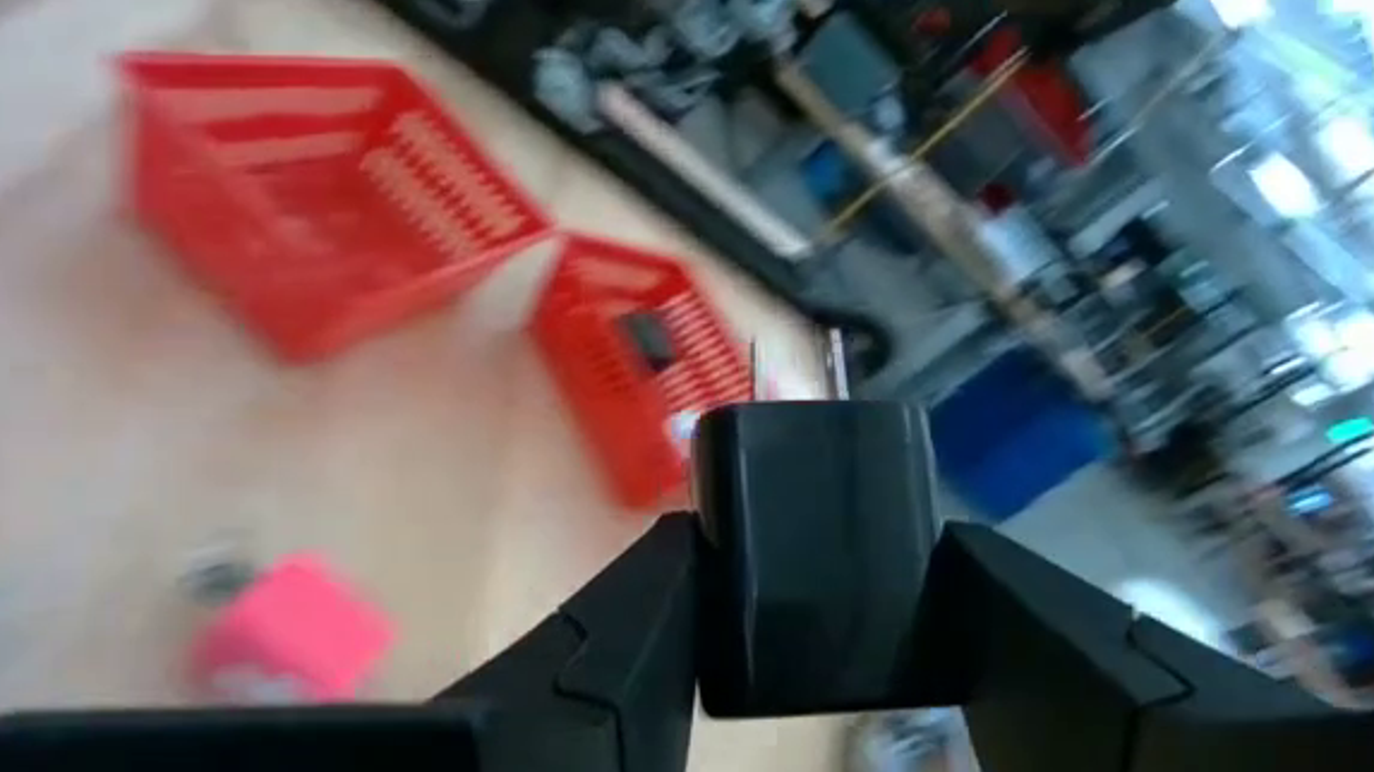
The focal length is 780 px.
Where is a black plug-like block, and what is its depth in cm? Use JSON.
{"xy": [816, 468], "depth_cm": 9.5}
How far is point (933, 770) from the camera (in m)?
0.379
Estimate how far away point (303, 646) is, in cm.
20.9
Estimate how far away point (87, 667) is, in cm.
20.0
